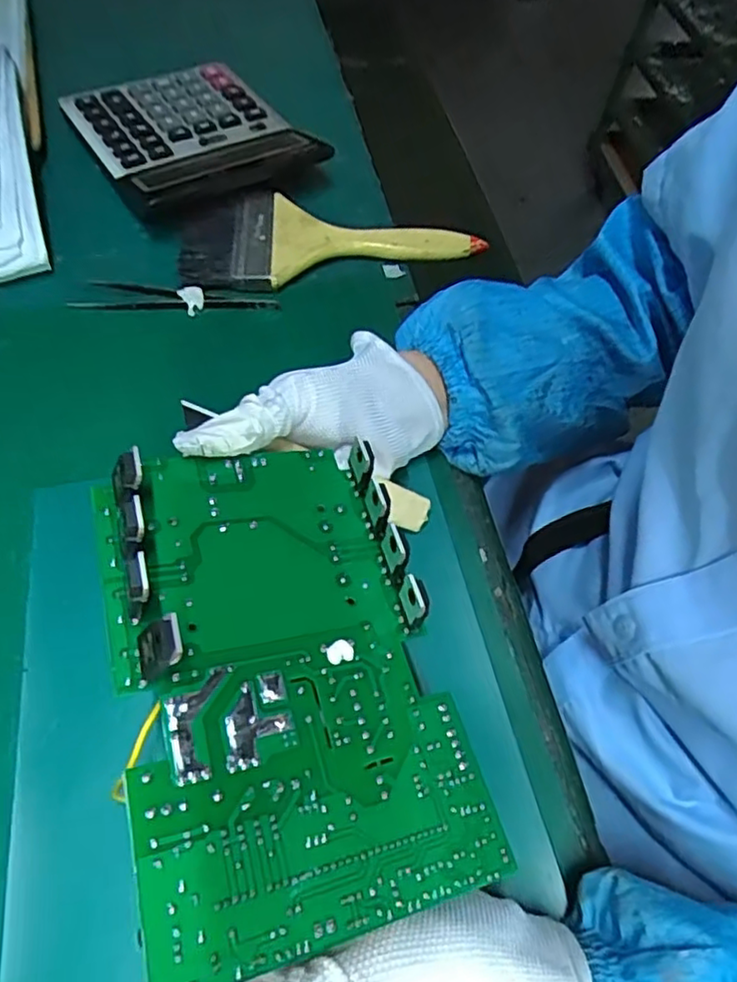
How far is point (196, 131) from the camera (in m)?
0.478
